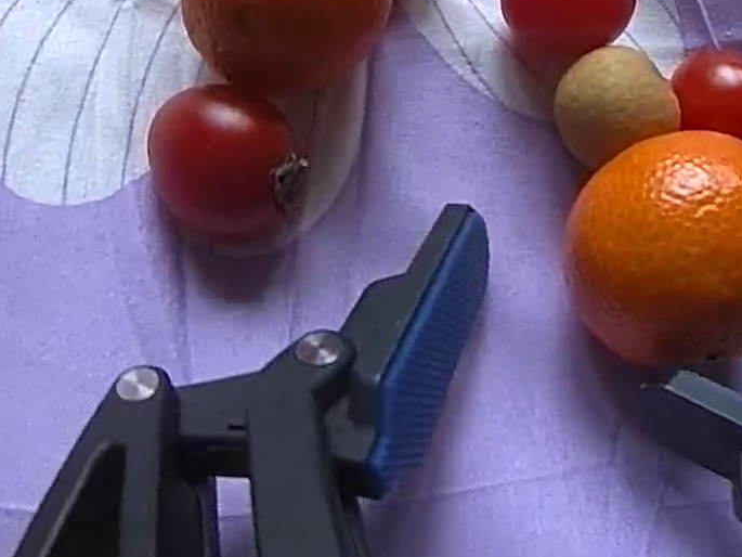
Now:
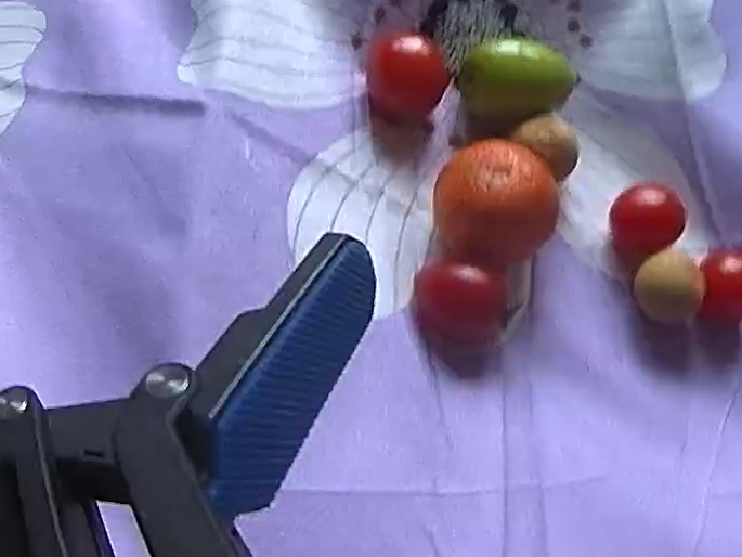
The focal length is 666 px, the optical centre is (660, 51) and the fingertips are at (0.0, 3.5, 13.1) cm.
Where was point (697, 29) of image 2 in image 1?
out of view
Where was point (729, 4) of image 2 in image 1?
out of view
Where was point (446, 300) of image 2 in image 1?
[188, 163]
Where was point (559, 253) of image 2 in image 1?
[417, 65]
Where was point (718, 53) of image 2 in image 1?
out of view
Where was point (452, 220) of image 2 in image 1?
[200, 14]
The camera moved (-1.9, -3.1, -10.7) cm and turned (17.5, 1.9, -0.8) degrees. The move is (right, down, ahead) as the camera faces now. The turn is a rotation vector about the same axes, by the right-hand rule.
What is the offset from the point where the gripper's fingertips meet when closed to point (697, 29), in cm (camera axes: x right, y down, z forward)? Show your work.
In image 1: out of view, so can't triangulate
Depth ≈ 30.8 cm
Right of the camera = (x - centre x) × depth / focal length = (697 - 660) × 30.8 / 666 = 1.7 cm
Down from the camera = (y - centre y) × depth / focal length = (29 - 51) × 30.8 / 666 = -1.0 cm
From the fingertips = (right, down, depth) - fingertips = (1.7, -1.0, 30.8) - (0.0, 3.5, 13.1) = (1.7, -4.5, 17.7) cm
Would closing now pinch that exact spot? no
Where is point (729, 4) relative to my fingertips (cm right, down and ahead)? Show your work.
In image 1: out of view, so can't triangulate
Depth ≈ 32.7 cm
Right of the camera = (x - centre x) × depth / focal length = (729 - 660) × 32.7 / 666 = 3.4 cm
Down from the camera = (y - centre y) × depth / focal length = (4 - 51) × 32.7 / 666 = -2.3 cm
From the fingertips = (right, down, depth) - fingertips = (3.4, -2.3, 32.7) - (0.0, 3.5, 13.1) = (3.4, -5.8, 19.6) cm
Would closing now pinch that exact spot? no
